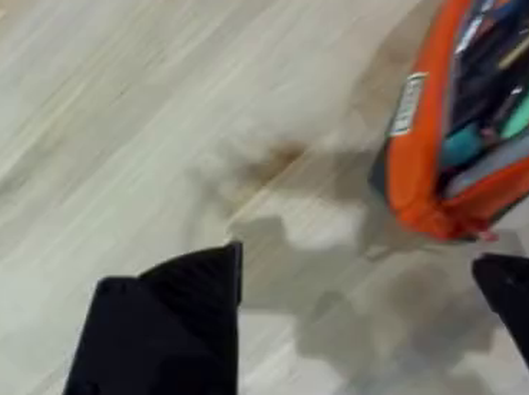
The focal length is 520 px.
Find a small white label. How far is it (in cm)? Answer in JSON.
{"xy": [410, 99], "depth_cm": 29.8}
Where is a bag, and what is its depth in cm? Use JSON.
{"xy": [445, 202], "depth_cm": 26.9}
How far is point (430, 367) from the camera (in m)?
0.344
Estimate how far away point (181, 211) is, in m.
0.372
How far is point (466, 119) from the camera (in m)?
0.305
